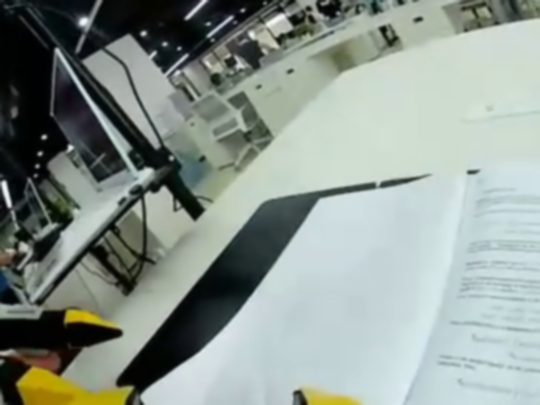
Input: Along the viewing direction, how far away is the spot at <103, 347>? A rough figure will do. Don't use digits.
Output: Thirty-seven centimetres
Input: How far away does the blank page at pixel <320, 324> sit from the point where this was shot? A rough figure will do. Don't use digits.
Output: Twenty-two centimetres
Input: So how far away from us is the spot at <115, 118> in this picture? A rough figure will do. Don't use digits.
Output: Fifty-six centimetres
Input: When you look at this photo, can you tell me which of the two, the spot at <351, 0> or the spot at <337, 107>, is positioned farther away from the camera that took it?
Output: The spot at <351, 0>
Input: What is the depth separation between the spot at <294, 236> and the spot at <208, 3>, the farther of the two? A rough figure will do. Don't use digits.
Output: Four hundred forty-six centimetres
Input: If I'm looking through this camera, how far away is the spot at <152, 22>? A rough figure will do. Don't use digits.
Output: Four hundred fifty centimetres
